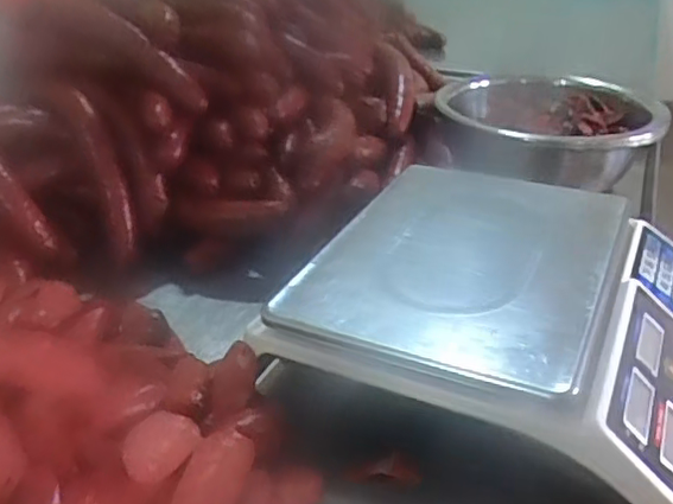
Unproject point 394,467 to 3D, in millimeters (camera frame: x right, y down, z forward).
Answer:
(41, 154, 491)

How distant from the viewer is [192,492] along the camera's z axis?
435 mm

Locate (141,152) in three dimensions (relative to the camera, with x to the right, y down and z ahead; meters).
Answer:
(-0.210, -0.107, 0.736)

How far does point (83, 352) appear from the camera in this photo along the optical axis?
0.47 metres

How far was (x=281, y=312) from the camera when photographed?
1.655 ft

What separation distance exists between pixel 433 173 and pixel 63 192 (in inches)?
16.72

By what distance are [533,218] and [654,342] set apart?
0.15m

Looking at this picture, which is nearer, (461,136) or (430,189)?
(430,189)

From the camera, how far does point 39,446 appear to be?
1.363 ft

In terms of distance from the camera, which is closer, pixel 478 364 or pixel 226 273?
pixel 478 364

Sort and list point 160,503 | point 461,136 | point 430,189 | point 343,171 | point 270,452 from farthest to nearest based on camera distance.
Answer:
point 461,136
point 343,171
point 430,189
point 270,452
point 160,503

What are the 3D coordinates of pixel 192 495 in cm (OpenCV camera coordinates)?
(-9.1, 15.4, 43.4)

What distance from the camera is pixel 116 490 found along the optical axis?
17.00 inches

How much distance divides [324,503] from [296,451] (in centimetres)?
4.3

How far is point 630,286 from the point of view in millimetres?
581

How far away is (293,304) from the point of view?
0.51 m

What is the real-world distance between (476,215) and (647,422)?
9.41 inches

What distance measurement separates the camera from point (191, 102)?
74.6 cm

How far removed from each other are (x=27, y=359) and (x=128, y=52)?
16.86 inches

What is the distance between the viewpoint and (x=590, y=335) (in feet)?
1.59

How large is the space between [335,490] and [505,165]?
546 millimetres

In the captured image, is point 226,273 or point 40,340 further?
point 226,273

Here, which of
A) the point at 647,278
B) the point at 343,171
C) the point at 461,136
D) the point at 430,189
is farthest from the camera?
the point at 461,136
